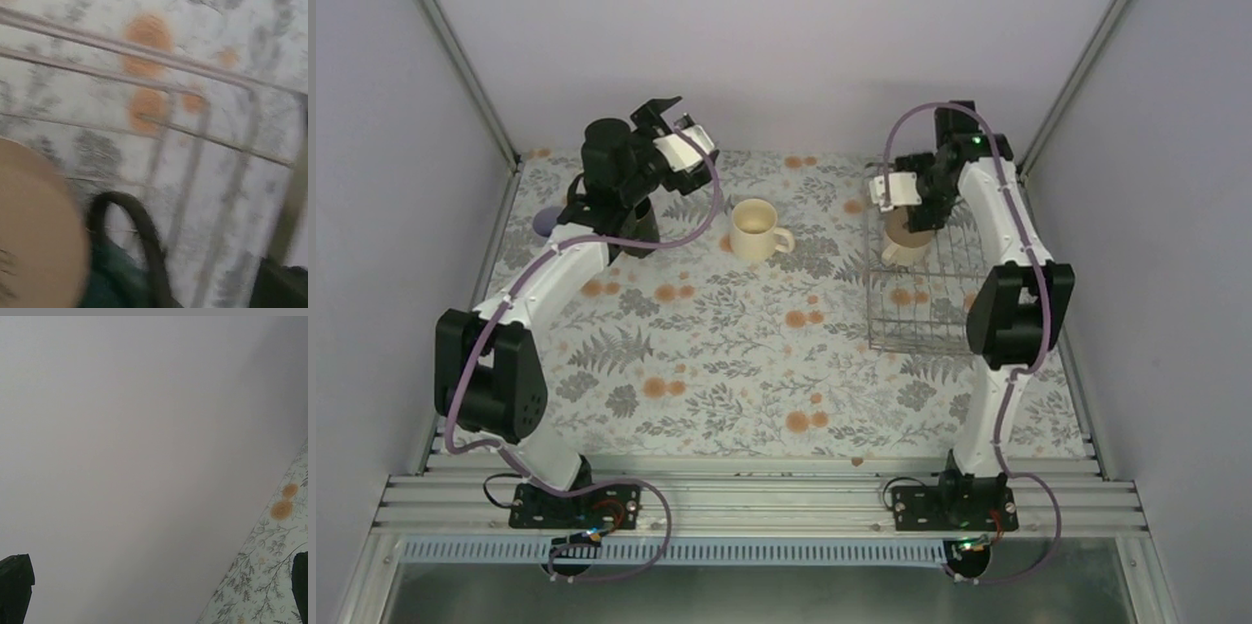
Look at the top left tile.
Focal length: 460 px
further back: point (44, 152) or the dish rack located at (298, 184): point (44, 152)
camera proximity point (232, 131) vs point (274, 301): point (274, 301)
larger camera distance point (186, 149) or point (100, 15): point (186, 149)
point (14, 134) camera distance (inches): 10
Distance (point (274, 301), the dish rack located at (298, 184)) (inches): 5
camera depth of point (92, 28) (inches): 10
